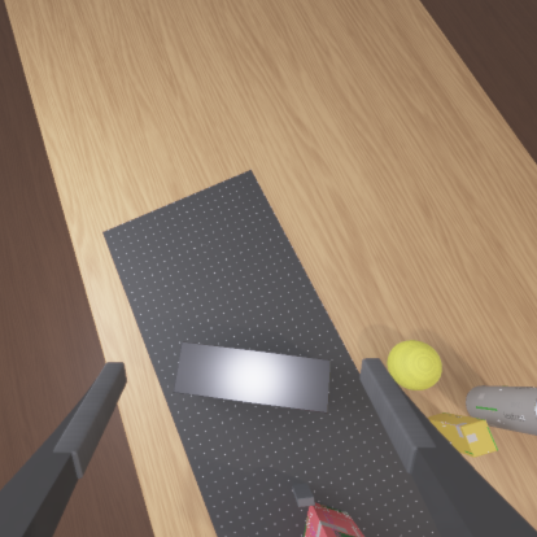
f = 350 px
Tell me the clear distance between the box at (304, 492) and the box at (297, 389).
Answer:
9.6cm
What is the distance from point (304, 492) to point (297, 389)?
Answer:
12.9cm
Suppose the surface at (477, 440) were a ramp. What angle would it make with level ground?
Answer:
0°
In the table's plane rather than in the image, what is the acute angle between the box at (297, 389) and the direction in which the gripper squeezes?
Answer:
8°
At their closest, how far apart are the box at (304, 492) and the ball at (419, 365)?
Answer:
17.9cm
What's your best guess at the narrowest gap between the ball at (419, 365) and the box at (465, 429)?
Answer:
4.1cm
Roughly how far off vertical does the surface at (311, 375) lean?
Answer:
90°
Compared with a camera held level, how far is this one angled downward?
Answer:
72°
